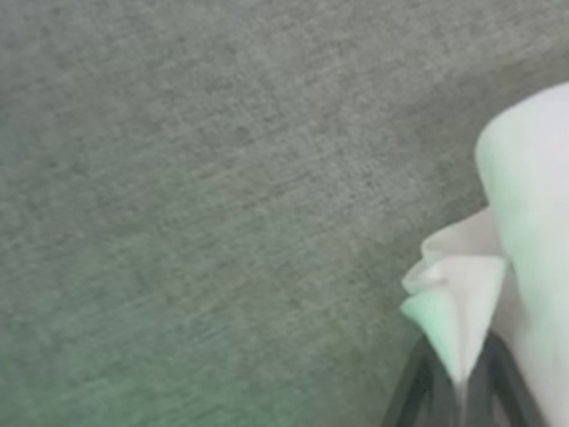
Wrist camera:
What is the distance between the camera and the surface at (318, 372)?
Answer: 4.4 inches
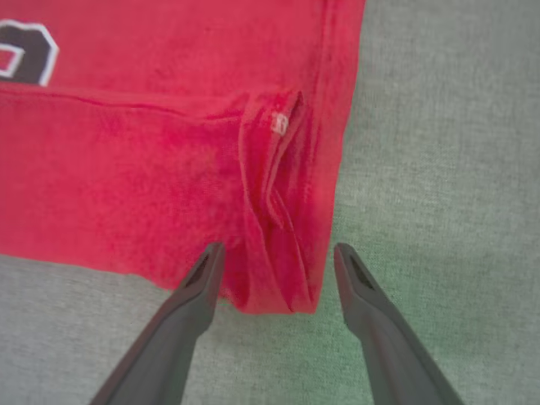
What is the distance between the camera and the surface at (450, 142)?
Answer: 4.8 inches
